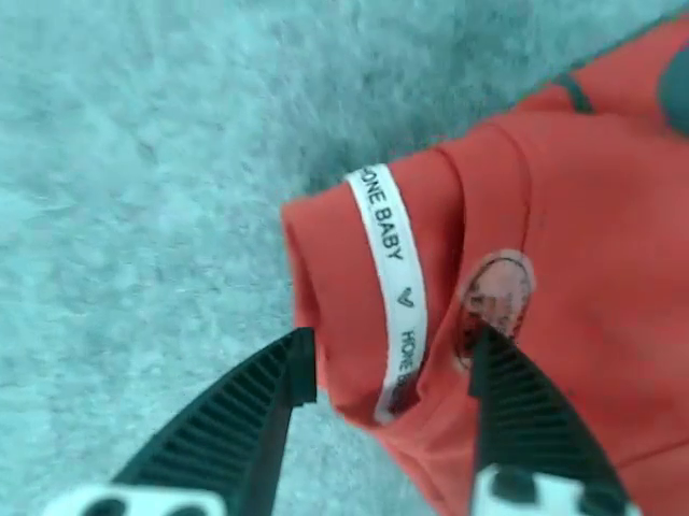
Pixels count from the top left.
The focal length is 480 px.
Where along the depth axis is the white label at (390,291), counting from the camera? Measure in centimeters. 12.5 centimeters
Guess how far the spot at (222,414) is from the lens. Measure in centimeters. 9.7 centimeters
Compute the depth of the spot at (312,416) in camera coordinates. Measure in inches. 6.3 inches
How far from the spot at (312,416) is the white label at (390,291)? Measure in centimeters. 6.1 centimeters
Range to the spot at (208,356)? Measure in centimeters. 15.8 centimeters
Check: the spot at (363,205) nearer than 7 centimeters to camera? no
